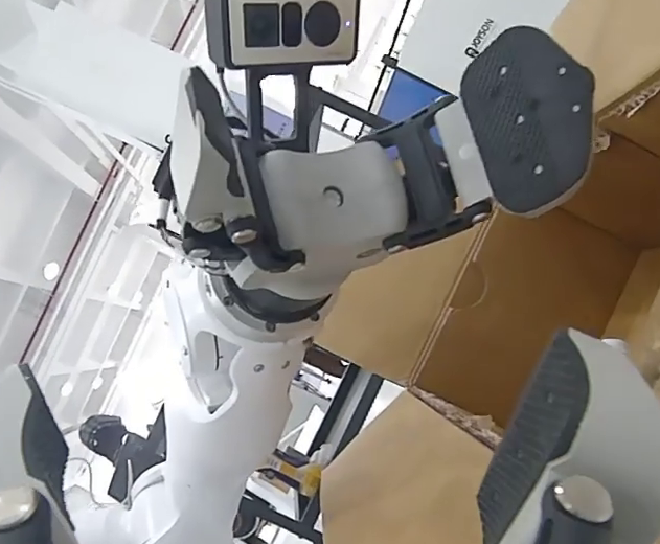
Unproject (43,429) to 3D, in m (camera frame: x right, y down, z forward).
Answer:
(-0.059, 0.033, 0.097)

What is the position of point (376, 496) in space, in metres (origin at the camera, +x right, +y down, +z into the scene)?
(0.031, 0.165, 0.355)

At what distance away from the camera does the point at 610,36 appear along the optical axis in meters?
0.35

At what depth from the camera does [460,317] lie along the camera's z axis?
50.6 centimetres

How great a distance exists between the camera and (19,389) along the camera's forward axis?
0.10m

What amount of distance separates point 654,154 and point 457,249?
0.20 m

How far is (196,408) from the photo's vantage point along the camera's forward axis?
35.2 centimetres

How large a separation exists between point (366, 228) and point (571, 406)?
146mm

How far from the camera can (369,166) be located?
0.23 metres

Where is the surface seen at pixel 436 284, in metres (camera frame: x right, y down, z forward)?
(0.104, 0.018, 0.521)

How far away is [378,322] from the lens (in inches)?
20.73

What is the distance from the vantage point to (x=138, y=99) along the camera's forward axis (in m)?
3.92

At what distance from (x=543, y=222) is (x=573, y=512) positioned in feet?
1.58

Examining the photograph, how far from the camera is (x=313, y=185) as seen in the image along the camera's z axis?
8.98 inches

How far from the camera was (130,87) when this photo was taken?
392.2 centimetres

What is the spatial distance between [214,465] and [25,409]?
31.3cm
